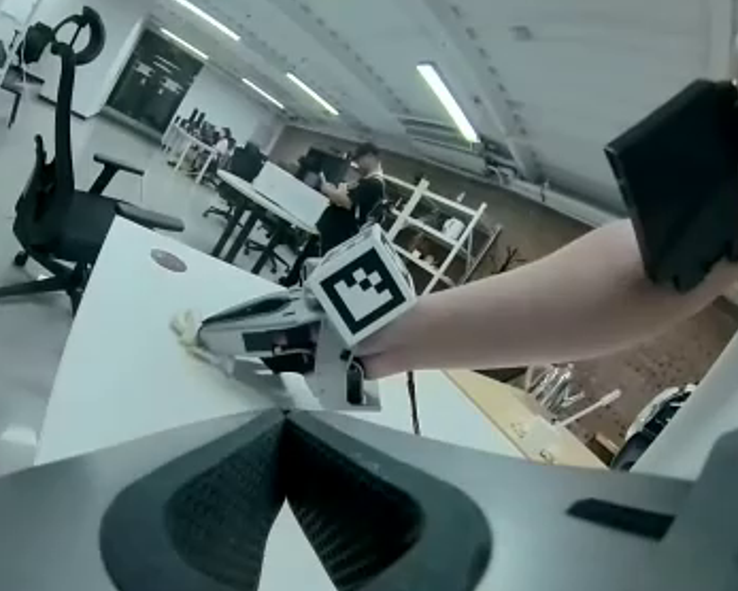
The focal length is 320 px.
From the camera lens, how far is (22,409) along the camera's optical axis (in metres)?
0.614

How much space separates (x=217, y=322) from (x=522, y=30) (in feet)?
9.649

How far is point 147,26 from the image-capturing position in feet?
11.332

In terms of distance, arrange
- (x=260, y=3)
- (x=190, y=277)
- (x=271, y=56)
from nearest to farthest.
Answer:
(x=190, y=277)
(x=260, y=3)
(x=271, y=56)

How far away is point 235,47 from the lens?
13.562 ft

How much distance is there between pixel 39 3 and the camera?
1044 mm

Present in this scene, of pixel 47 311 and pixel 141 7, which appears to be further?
pixel 141 7

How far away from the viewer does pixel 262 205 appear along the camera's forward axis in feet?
6.727

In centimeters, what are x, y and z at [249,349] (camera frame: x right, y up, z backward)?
(-10.3, -5.0, -27.2)

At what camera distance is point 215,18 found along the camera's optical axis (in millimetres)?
3363

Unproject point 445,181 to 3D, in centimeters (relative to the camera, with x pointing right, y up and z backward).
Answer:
(121.9, 170.0, -485.2)

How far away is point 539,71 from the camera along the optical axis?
2313mm

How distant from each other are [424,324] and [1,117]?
185.47 inches

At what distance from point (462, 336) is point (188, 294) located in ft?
1.024

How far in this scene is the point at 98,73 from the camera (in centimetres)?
340.9

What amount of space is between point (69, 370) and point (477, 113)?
433.1cm

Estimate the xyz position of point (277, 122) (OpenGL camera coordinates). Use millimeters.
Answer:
(-1611, 3314, -5407)

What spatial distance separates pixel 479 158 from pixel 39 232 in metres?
4.526

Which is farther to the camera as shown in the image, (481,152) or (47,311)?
(481,152)

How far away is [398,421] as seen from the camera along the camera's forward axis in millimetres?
458

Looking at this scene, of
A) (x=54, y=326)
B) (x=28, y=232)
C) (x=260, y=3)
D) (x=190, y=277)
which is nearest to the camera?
(x=190, y=277)

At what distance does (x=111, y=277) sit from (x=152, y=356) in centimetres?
11.7

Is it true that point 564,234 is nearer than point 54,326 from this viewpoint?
No
